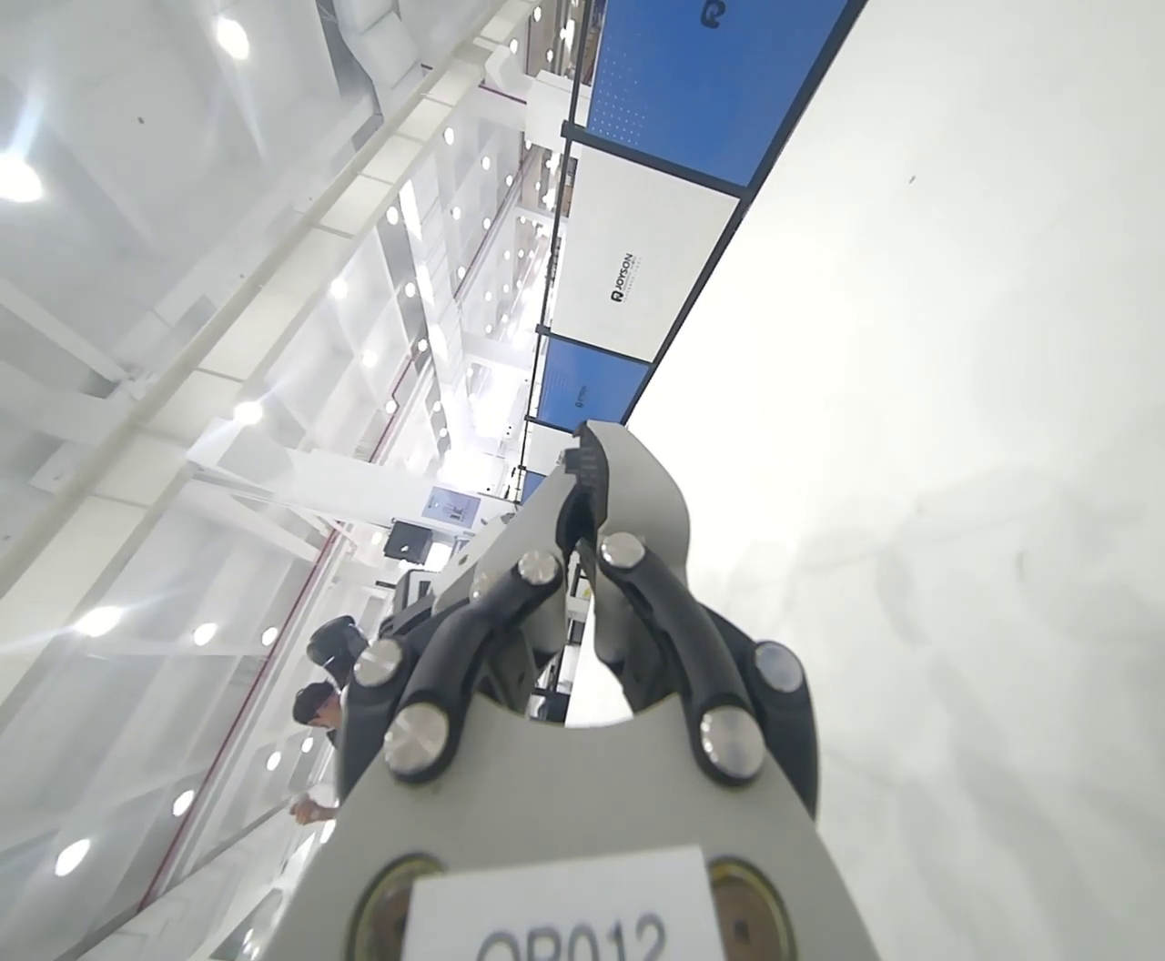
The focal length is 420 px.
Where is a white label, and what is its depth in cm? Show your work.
Position in the image: (560, 900)
Edge pixels: (410, 903), (713, 903)
Apparent size = 713 - 410 = 303 px
Physical size ≈ 3.6 cm
Depth = focal length * physical size / apparent size = 420 * 3.6 / 303 = 5.0 cm
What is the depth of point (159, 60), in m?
3.158
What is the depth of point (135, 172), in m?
3.239
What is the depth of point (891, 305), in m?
0.177
